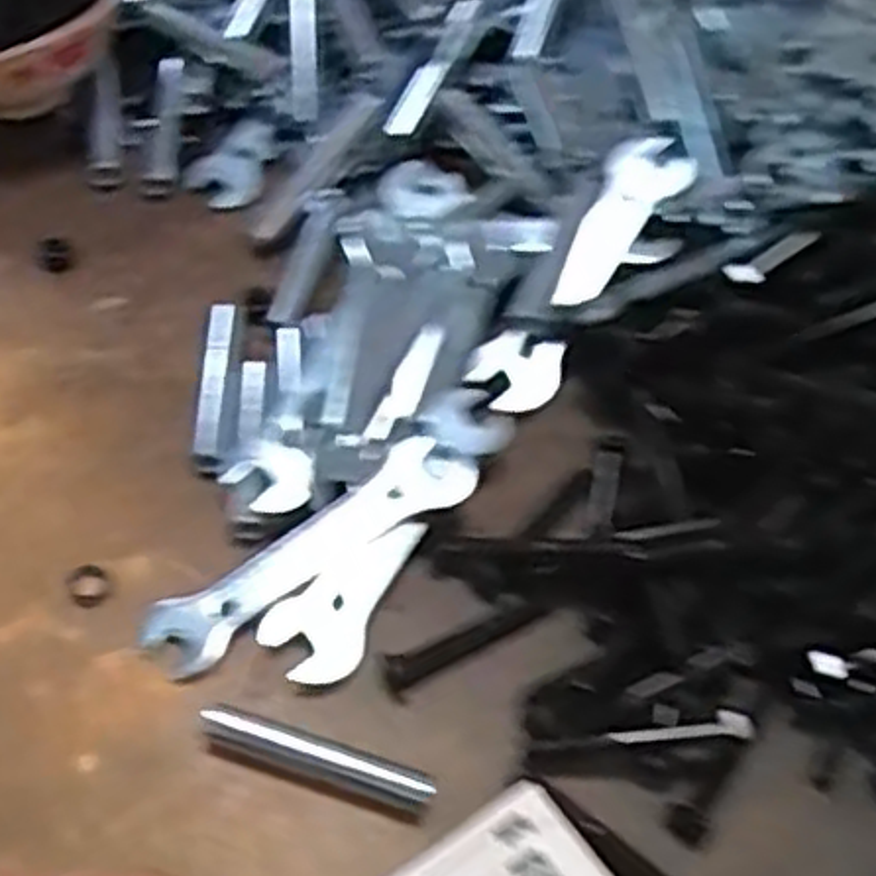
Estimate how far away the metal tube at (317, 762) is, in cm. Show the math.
Endpoints: (198, 722), (433, 801)
Actual size: about 9.2 cm
Size in the image = sqrt((433 - 198)^2 + (801 - 722)^2) = 248 px
Focal length: about 1140 px
Depth = focal length * actual size / size in the image = 1140 * 9.2 / 248 = 42.3 cm
